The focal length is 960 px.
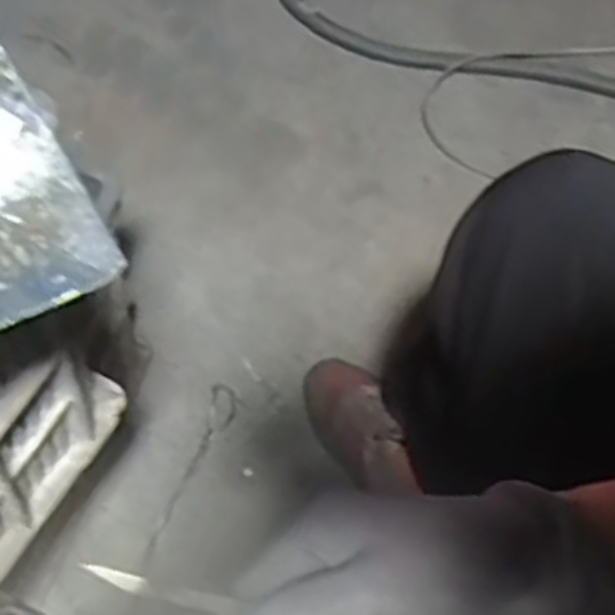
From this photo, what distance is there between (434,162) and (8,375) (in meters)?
0.649

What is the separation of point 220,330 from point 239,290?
0.055m

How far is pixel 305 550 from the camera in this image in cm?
33.5

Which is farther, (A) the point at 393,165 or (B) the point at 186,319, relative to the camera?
(A) the point at 393,165

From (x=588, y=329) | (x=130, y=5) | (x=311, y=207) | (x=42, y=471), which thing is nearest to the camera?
(x=588, y=329)

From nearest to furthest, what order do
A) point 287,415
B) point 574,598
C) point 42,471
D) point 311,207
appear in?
point 574,598 < point 42,471 < point 287,415 < point 311,207

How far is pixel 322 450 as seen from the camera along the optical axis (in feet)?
2.840

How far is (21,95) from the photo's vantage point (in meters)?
0.388

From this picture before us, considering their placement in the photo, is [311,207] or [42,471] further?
[311,207]

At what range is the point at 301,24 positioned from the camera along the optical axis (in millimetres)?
1122

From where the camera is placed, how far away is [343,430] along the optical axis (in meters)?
0.805

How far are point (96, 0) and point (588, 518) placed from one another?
0.964 metres

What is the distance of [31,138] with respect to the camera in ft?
1.239

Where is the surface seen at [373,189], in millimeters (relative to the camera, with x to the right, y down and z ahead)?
(68, -121, 1020)

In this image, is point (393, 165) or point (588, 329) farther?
point (393, 165)

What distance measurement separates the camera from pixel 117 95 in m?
1.090

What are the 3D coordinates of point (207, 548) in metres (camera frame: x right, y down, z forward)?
(-0.085, 0.206, 0.805)

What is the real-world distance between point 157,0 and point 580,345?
33.09 inches

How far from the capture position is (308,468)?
2.823ft

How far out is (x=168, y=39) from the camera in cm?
109.6

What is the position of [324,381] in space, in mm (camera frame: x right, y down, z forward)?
(15, 67, 862)

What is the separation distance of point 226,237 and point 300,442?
9.21 inches

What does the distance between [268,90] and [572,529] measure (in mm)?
813
